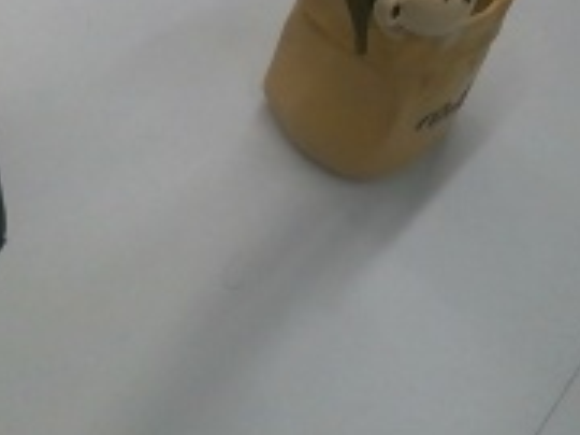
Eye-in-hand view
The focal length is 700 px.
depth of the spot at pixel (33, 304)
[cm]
22.9
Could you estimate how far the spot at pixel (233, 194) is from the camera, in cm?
26.3
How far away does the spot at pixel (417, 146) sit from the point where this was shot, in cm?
26.3
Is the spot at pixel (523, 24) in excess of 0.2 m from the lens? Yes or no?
Yes
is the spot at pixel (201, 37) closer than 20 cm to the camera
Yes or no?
No
